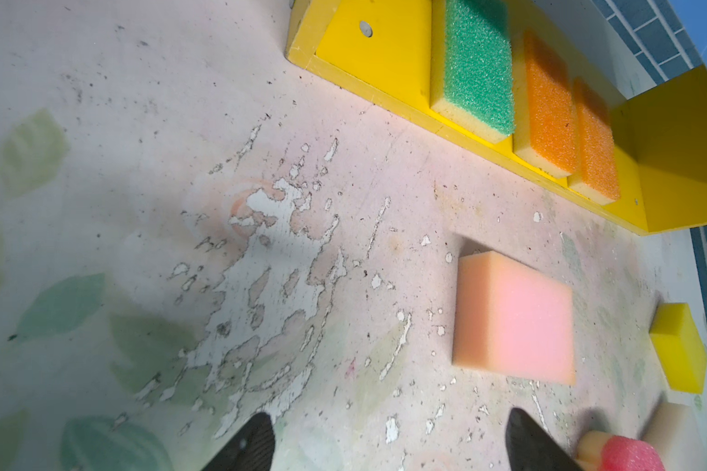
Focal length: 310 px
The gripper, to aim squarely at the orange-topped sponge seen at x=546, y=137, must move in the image up.
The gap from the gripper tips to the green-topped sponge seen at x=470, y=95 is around 19.9 cm.
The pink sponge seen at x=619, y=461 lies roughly 26.6 cm from the fingertips.
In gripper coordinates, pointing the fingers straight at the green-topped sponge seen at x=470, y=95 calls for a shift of 6.1 cm right and 7.9 cm up.
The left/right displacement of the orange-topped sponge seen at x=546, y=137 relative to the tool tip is 14.2 cm right.
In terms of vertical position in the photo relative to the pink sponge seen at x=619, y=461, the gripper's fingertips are further up.
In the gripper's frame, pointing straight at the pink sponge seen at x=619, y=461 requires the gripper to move down.
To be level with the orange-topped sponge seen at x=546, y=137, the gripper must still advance 21.5 cm.
